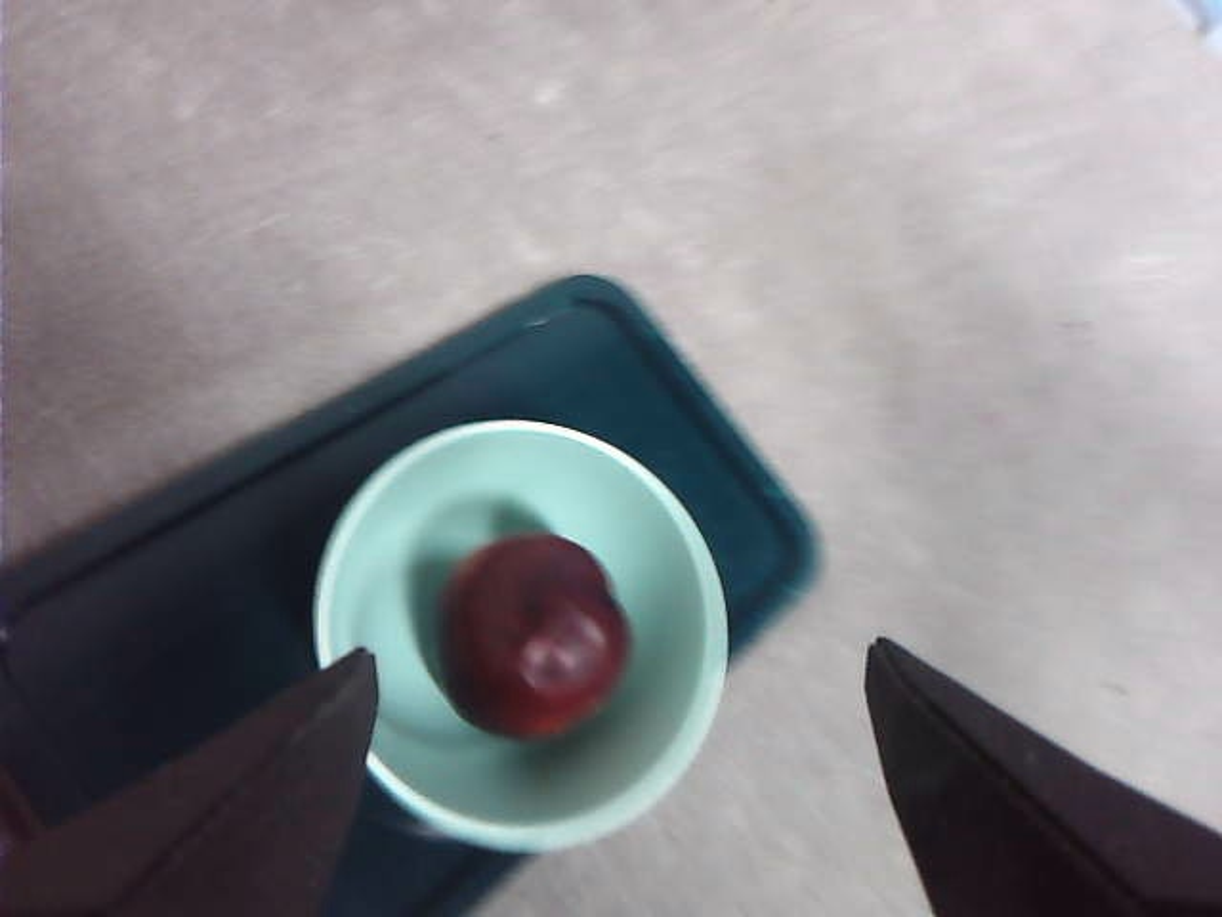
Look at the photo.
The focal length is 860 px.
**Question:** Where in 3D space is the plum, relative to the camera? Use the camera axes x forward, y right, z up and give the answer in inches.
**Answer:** (10.0, -1.0, -2.1)

